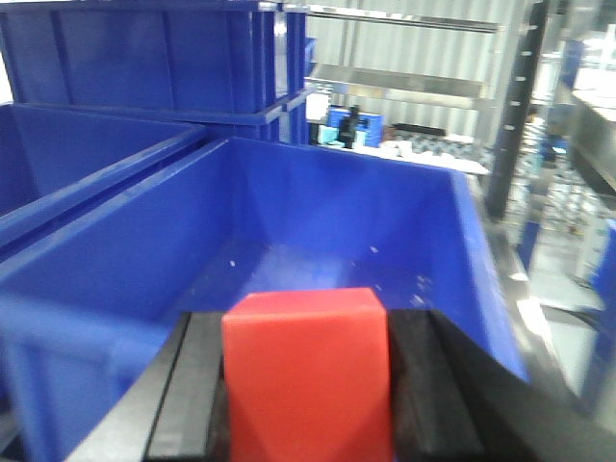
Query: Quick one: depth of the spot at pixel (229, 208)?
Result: 0.722 metres
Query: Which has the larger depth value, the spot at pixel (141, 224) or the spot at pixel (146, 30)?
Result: The spot at pixel (146, 30)
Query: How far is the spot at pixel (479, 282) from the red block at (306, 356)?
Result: 0.318 metres
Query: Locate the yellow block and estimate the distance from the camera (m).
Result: I can't tell, because I don't see any yellow block.
